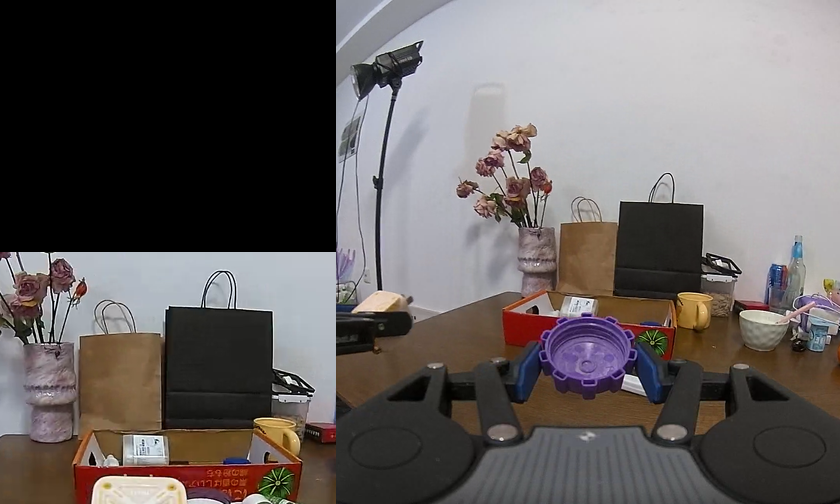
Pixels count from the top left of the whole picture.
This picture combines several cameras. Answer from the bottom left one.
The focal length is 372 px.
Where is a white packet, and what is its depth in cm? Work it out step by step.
Position in the image: (145, 449)
Edge pixels: (122, 450), (168, 450)
Span in pixels = 168 - 122 = 46 px
Actual span ≈ 8.4 cm
Depth = focal length × actual span / span in pixels = 372 × 8.4 / 46 = 67.9 cm
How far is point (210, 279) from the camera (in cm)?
91.0
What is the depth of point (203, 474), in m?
0.504
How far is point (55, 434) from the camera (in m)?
0.896
